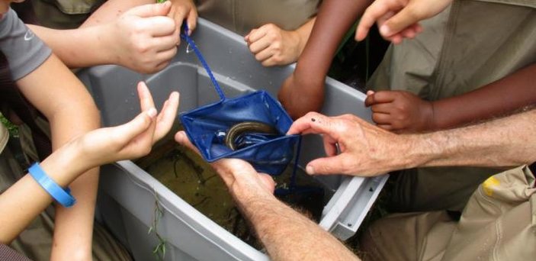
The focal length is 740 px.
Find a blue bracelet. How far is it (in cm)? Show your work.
Position in the image: (52, 186)
Edges: (30, 167), (72, 204)
Span in pixels = √((72 - 30)² + (204 - 167)²) = 56 px
Physical span ≈ 6.3 cm
Distance from the camera = focal length · physical span / span in pixels = 740 · 6.3 / 56 = 83.2 cm
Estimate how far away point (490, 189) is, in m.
0.861
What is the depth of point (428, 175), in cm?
110.2
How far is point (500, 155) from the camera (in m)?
0.961
